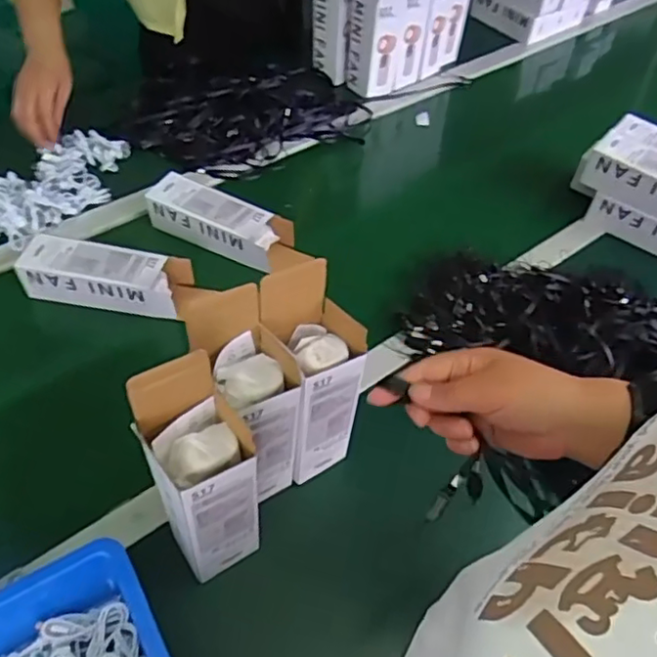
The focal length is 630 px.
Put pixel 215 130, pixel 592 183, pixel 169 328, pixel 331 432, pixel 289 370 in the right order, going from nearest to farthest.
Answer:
1. pixel 289 370
2. pixel 331 432
3. pixel 169 328
4. pixel 592 183
5. pixel 215 130

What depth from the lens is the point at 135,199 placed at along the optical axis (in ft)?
3.034

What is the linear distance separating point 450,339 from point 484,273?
0.128 meters

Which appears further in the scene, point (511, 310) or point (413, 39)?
point (413, 39)

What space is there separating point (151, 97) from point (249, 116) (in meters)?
0.236

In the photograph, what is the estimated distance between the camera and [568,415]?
1.318 feet

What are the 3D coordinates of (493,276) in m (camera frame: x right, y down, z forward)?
(0.222, -0.070, 0.848)

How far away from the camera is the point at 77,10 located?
60.30 inches

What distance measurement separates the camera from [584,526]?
0.799ft

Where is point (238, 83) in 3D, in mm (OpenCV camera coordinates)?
(-158, -428, 1101)

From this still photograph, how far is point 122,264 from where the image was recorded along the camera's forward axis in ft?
2.576

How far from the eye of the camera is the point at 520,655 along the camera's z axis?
202 millimetres

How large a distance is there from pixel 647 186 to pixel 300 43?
753 millimetres

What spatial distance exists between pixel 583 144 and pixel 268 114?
2.494 feet

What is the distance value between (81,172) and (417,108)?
0.631m

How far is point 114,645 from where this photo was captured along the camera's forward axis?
0.509 m

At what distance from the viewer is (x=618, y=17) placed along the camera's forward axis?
1540 millimetres

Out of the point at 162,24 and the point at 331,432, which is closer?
the point at 331,432

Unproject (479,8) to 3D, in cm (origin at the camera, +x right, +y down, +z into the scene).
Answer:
(33.8, -71.7, 141.2)

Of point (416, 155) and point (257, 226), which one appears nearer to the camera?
point (257, 226)

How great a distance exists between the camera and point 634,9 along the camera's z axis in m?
1.563

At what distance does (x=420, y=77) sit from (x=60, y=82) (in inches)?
26.52

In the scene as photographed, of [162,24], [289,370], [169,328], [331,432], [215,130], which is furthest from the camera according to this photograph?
[162,24]
